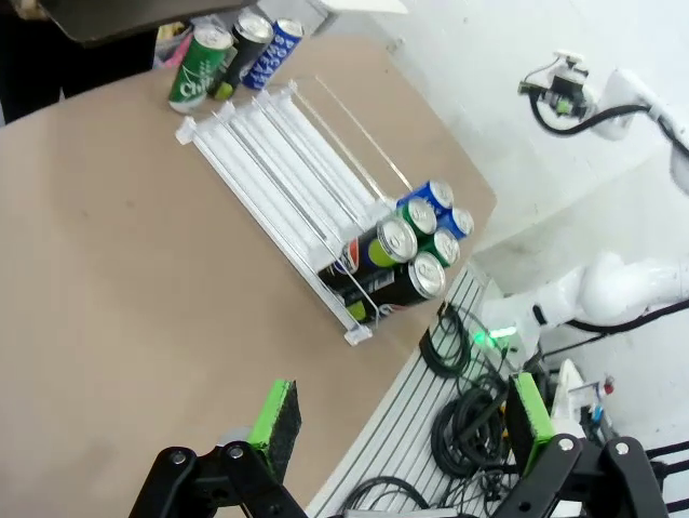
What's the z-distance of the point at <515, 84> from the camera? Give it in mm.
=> ~1633 millimeters
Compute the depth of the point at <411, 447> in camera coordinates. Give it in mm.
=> ~706 millimeters
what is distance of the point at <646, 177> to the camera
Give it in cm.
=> ~143.7 centimeters
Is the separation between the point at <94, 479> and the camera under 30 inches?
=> Yep
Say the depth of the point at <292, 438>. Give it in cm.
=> ~12.7 centimeters
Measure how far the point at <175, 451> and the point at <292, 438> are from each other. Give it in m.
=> ~0.044 meters
